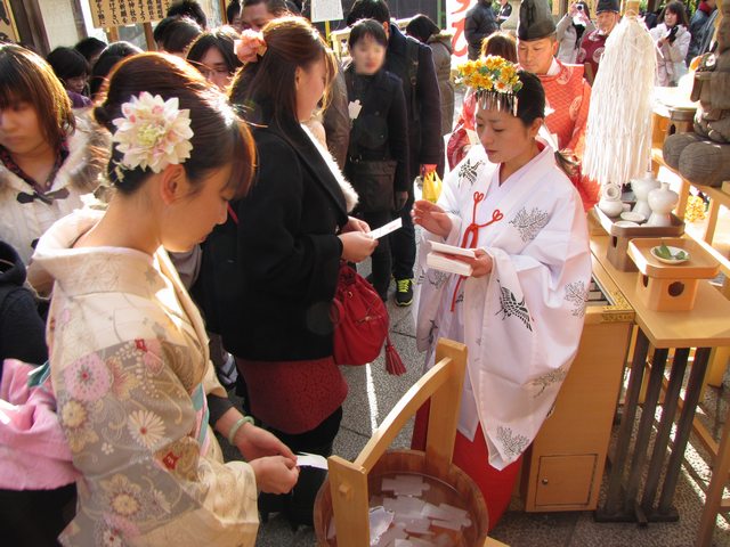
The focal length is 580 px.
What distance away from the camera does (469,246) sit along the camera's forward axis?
2.18m

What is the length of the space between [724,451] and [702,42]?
7.22 meters

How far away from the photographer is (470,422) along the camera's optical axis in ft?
7.10

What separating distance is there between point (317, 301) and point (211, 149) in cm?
98

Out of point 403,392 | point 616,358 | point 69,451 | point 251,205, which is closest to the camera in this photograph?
point 69,451

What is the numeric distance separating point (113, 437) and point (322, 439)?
1337mm

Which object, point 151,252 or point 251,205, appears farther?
point 251,205

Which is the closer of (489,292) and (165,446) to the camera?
(165,446)

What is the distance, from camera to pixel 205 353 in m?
1.32

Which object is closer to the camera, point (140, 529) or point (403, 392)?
point (140, 529)

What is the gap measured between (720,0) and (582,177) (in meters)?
0.90

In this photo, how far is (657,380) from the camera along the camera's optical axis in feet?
7.32

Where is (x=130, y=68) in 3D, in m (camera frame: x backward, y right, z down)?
(-1.21, -0.49, -0.43)

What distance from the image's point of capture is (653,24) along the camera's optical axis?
352 inches

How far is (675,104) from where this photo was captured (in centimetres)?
268

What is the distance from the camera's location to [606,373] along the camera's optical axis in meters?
2.22

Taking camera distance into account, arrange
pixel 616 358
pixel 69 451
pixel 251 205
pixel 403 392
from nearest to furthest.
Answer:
pixel 69 451
pixel 251 205
pixel 616 358
pixel 403 392

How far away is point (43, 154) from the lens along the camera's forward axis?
2.14m

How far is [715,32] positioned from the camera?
2301mm

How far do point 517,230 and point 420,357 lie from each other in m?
1.68

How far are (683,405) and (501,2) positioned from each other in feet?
30.9

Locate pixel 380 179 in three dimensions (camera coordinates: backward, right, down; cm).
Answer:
(-371, 10, -60)

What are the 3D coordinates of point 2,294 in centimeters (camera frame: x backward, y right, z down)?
(-144, -90, 5)
